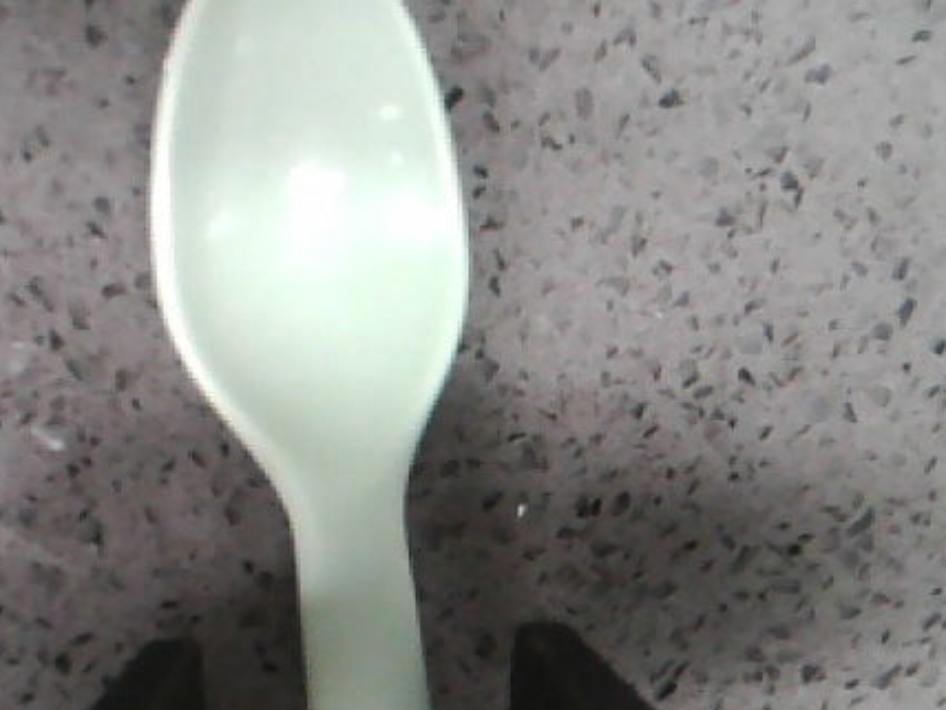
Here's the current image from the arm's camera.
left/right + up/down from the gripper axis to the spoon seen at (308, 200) 0.004 m to the left; 0.053 m up
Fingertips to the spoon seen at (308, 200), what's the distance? 0.055 m
